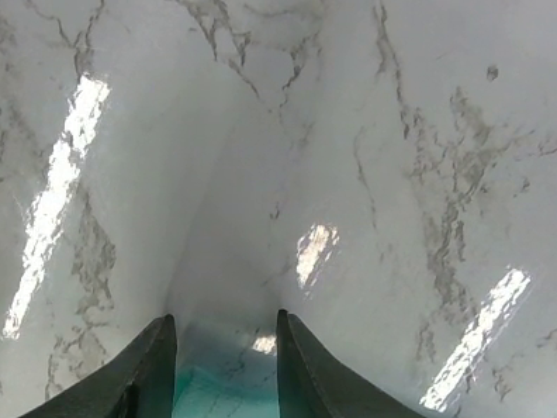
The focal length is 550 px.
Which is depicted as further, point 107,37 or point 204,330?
point 204,330

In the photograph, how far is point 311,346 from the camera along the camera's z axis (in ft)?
0.384

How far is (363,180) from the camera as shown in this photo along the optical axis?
5.68 inches

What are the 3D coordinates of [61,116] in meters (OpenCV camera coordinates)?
(-0.052, -0.022, 0.129)

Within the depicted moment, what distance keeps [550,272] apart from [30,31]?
149mm

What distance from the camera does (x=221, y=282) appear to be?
14.6cm

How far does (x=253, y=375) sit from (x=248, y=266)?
0.034 meters

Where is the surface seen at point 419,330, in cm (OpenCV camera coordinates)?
(4.0, 3.5, 15.9)

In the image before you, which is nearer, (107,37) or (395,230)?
(107,37)

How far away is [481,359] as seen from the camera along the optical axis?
164 mm

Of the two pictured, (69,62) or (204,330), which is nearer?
(69,62)

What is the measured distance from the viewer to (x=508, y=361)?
0.166 metres

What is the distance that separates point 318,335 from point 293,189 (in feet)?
0.142

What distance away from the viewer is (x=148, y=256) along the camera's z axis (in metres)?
0.142

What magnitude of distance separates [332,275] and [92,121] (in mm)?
73

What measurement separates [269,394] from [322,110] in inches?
3.20

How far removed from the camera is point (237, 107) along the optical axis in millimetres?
135

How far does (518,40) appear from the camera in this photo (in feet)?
0.460

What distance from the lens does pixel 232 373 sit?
0.506 ft

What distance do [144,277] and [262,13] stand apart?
0.071m

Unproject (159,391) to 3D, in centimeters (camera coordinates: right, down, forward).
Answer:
(-2.5, 3.8, 11.0)
